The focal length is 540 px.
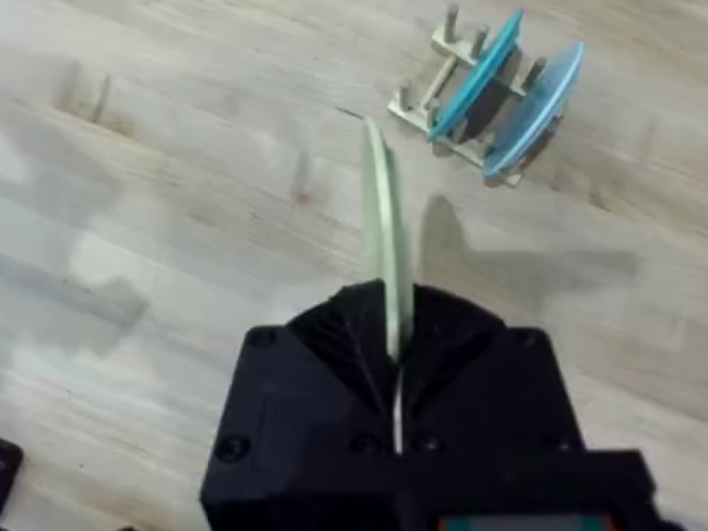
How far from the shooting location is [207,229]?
18.92 inches

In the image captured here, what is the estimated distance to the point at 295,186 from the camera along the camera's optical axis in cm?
47.2

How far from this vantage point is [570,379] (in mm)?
443

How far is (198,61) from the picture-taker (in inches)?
19.03

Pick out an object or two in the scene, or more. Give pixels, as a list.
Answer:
- dish rack [466,109]

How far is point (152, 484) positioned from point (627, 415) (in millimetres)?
410

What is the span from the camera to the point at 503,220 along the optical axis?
451 millimetres

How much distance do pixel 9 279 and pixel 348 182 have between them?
314 mm

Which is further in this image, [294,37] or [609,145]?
[294,37]

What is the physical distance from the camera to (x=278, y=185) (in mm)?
474

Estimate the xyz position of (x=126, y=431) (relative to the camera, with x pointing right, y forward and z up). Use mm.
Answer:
(-198, 487, -145)

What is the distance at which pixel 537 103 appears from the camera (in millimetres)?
363

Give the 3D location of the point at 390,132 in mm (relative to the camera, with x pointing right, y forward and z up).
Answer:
(32, 463, 115)

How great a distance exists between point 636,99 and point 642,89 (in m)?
0.010

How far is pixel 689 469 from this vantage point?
0.430 meters

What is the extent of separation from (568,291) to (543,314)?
2.9 cm

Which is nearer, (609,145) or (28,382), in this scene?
(609,145)
